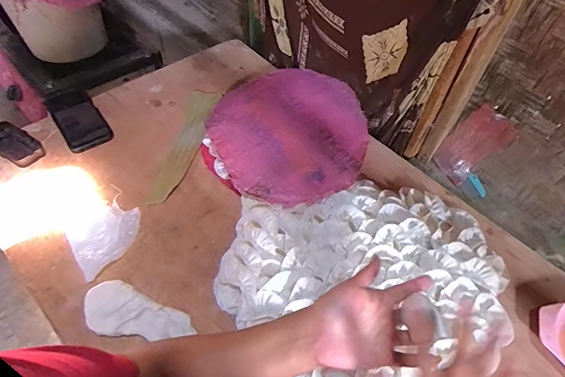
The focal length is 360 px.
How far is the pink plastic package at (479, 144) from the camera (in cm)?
80.4
